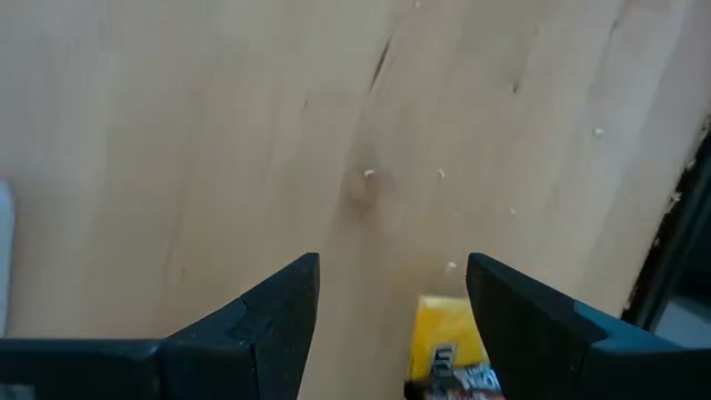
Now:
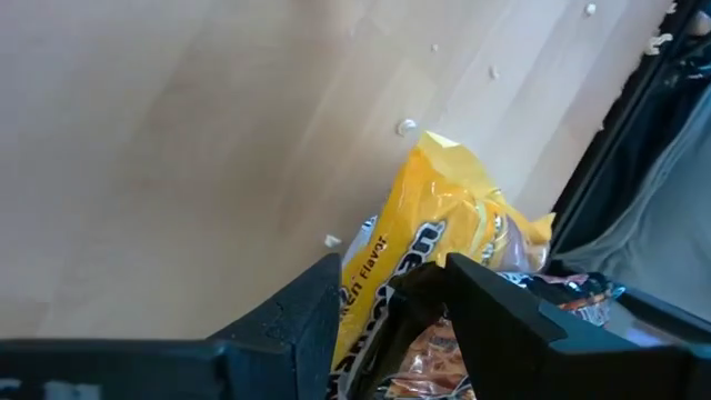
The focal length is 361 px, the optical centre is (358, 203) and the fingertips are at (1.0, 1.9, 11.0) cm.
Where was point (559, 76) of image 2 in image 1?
[586, 197]
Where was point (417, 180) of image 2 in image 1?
[425, 322]
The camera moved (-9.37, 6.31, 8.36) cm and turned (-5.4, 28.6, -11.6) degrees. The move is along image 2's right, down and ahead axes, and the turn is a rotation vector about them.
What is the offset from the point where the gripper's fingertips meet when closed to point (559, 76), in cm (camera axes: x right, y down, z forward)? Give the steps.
In image 1: (586, 197)
Lens distortion: small
Without the rotation = (586, 197) rotated by (5.4, -28.6, 11.6) degrees = (383, 188)
Parallax in x = 383 - 559 = -176 px
Pixels from centre = 383 - 358 = 25 px
Depth = (focal length * move right - pixels from centre * move ahead) / parallax = (361 * (-9.37) - 25 * 8.36) / (-176) = (-3382.57 - 209) / (-176) = -3591.57 / (-176) = 20.4 cm
Right of the camera ≈ 11.5 cm
Down from the camera ≈ -7.3 cm
From the fingertips = (right, down, depth) - fingertips = (11.5, -7.3, 20.4) - (1.0, 1.9, 11.0) = (10.5, -9.2, 9.4) cm
Between the fingers? no
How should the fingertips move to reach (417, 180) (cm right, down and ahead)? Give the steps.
In image 1: (425, 322)
Lens distortion: small
Without the rotation = (425, 322) rotated by (5.4, -28.6, 11.6) degrees = (219, 282)
Parallax in x = 219 - 417 = -198 px
Pixels from centre = 219 - 358 = -139 px
Depth = (focal length * move right - pixels from centre * move ahead) / parallax = (361 * (-9.37) - (-139) * 8.36) / (-198) = (-3382.57 - (-1162.04)) / (-198) = -2220.53 / (-198) = 11.2 cm
Right of the camera = (x - centre x) * depth / focal length = (417 - 358) * 11.2 / 361 = 1.8 cm
Down from the camera = (y - centre y) * depth / focal length = (180 - 203) * 11.2 / 361 = -0.7 cm
From the fingertips = (right, down, depth) - fingertips = (1.8, -0.7, 11.2) - (1.0, 1.9, 11.0) = (0.8, -2.6, 0.2) cm
Between the fingers? no
